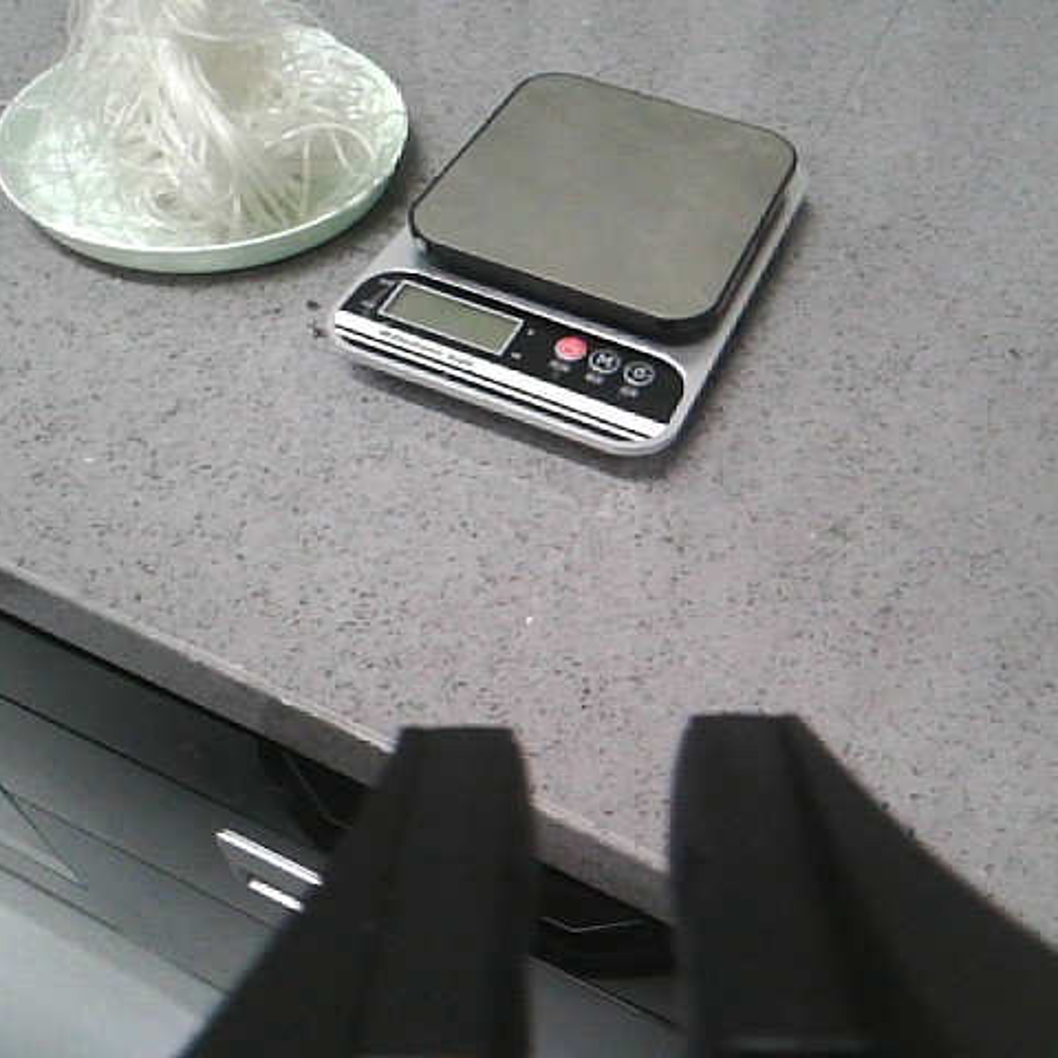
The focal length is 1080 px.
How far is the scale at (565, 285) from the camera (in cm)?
46.0
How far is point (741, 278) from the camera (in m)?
0.45
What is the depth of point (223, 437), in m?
0.41
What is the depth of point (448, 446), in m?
0.42
